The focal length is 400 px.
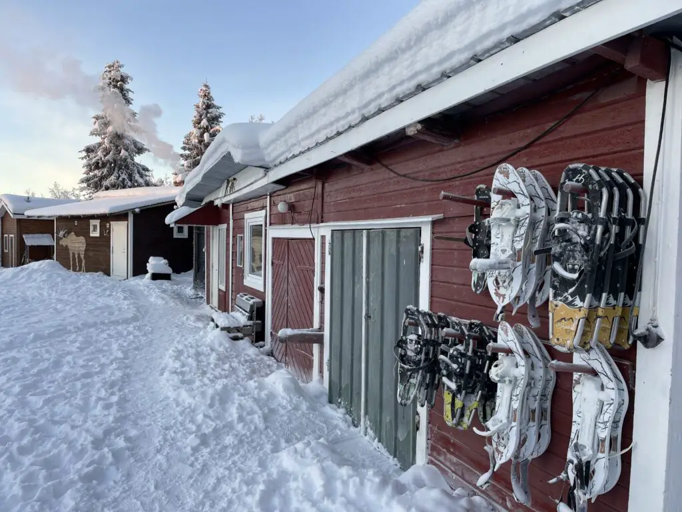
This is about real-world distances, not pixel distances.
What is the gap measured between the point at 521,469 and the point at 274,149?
325cm

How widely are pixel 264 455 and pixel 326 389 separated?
51.7 inches

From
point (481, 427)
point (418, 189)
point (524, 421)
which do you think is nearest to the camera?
point (524, 421)

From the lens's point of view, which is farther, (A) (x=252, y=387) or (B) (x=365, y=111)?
(A) (x=252, y=387)

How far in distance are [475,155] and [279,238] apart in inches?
138

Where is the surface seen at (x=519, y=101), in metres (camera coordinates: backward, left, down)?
(-2.05, -0.93, -0.80)

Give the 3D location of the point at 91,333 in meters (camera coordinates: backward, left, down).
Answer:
(-6.12, 3.86, 1.20)

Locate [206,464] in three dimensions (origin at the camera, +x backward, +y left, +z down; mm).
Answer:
(-2846, 970, 1498)

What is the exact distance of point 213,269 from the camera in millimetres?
9500

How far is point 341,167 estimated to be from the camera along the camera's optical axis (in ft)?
12.6

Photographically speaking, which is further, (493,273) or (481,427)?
(481,427)

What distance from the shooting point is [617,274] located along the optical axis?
57.3 inches

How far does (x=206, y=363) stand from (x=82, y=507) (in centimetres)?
248

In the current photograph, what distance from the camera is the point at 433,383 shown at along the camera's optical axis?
7.66ft

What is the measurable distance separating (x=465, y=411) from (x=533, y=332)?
573 mm

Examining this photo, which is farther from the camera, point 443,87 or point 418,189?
point 418,189

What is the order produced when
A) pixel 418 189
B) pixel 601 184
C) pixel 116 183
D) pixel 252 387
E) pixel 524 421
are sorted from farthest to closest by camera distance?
pixel 116 183 → pixel 252 387 → pixel 418 189 → pixel 524 421 → pixel 601 184

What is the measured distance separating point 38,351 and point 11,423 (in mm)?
2161

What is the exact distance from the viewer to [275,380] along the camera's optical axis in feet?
13.5

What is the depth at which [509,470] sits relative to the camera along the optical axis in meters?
2.12

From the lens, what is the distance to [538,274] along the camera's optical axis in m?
1.73

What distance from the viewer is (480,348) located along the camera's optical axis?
7.12ft

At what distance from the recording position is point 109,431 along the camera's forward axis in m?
3.21
